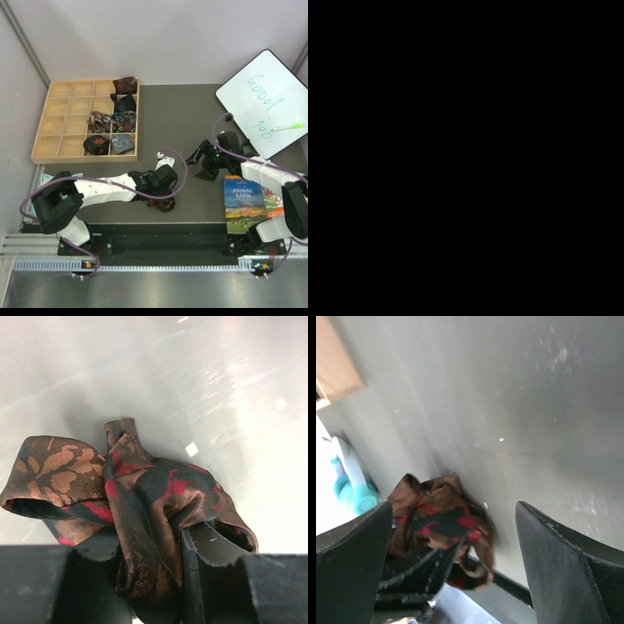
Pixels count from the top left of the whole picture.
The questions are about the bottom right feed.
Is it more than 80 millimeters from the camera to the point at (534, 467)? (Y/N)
Y
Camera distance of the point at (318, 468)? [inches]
27 inches
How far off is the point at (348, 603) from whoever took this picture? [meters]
0.09 meters
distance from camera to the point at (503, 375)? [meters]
0.15 meters
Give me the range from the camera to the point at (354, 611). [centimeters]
9 centimeters
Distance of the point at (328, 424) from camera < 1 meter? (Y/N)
Y
